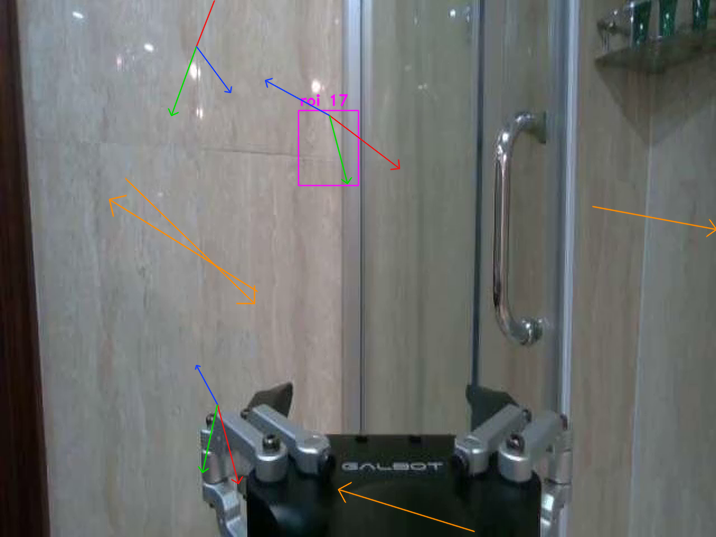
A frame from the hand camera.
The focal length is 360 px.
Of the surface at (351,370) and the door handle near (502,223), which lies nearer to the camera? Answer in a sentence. Measured from the camera, the closer of the surface at (351,370) and the door handle near (502,223) is the door handle near (502,223).
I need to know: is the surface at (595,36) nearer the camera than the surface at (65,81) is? no
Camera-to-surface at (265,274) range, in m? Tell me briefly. The depth at the surface at (265,274) is 0.672 m.
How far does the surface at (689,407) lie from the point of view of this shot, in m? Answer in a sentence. In camera coordinates, the surface at (689,407) has a depth of 0.881 m.
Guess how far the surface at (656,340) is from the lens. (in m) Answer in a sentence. Looking through the camera, the surface at (656,340) is about 0.950 m away.
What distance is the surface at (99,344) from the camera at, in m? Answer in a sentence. Looking through the camera, the surface at (99,344) is about 0.595 m away.
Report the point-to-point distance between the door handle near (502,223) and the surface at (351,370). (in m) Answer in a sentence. The actual distance between the door handle near (502,223) and the surface at (351,370) is close to 0.454 m.
